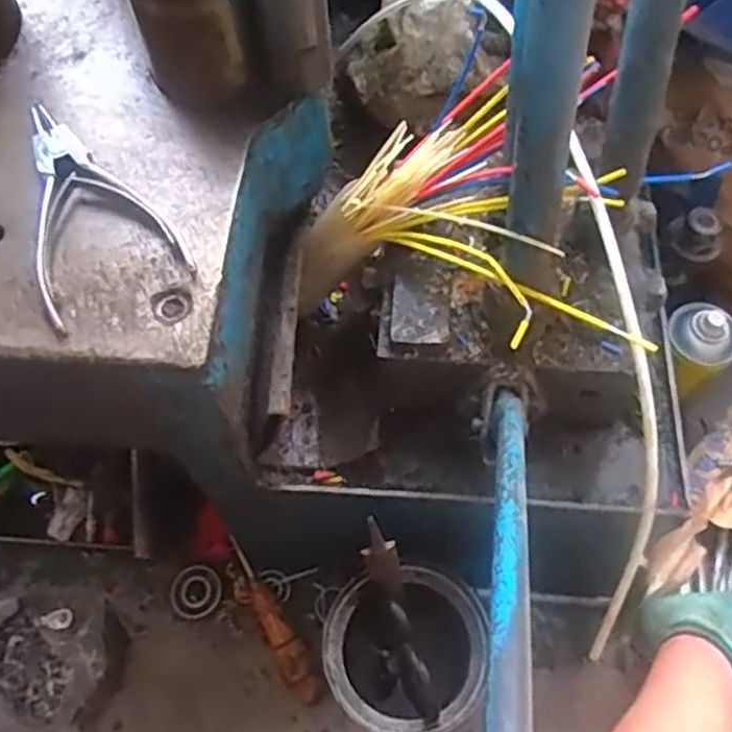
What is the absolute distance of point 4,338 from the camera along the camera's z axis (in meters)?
0.355

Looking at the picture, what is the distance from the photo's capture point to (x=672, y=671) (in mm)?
482

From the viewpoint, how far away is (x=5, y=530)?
0.718 metres

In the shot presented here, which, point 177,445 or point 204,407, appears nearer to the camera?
point 204,407

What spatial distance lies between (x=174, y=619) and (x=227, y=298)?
442 millimetres

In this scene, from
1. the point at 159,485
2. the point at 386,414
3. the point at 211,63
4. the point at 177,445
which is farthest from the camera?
the point at 159,485

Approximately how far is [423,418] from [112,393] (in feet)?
0.729

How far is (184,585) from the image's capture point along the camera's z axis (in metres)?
0.716

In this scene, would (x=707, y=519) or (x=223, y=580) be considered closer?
(x=707, y=519)

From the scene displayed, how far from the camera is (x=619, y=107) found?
38.5 centimetres

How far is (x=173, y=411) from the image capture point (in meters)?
0.397

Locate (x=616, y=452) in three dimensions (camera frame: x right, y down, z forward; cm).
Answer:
(17.1, 5.8, 52.2)

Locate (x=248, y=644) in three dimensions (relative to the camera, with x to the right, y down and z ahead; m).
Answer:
(-0.106, 0.251, 0.706)

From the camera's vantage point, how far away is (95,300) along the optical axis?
0.364 meters

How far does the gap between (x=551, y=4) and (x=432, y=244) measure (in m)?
0.174

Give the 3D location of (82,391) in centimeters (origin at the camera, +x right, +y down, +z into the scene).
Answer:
(-13.9, 1.2, 38.0)

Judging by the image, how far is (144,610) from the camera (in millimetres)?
726

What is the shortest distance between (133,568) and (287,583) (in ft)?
0.499

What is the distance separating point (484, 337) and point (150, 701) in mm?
471

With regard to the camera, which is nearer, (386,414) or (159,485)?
(386,414)

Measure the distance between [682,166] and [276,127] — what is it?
50.3 cm

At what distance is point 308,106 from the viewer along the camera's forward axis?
42.9cm

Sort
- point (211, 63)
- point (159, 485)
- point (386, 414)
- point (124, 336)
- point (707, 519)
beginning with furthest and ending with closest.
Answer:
point (159, 485), point (707, 519), point (386, 414), point (211, 63), point (124, 336)
